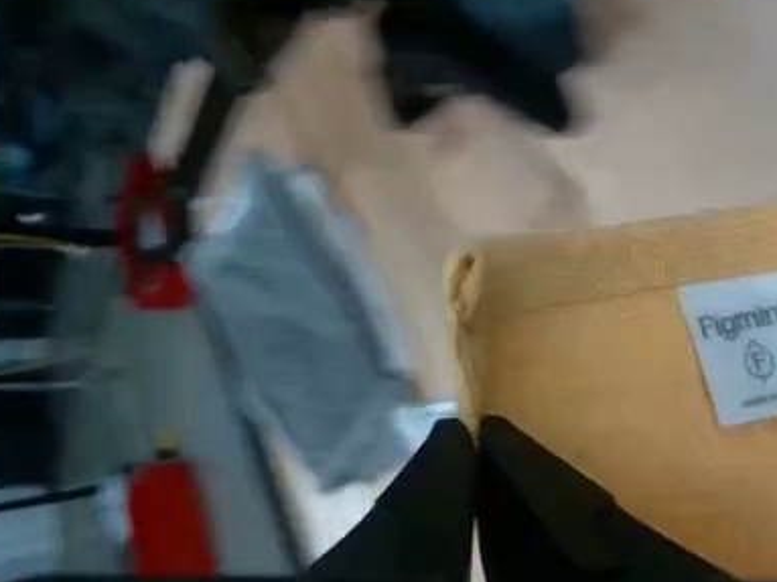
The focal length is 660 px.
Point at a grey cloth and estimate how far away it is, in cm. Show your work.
Position in the image: (293, 301)
Edge pixels: (237, 178), (375, 474)
Size in the image = √((375 - 237)² + (474 - 178)²) = 327 px
Actual size ≈ 28.3 cm
Distance from the camera = focal length · actual size / size in the image = 660 · 28.3 / 327 = 57.1 cm
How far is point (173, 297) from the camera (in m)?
2.940
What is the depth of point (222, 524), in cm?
276.8
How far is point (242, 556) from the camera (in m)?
2.605
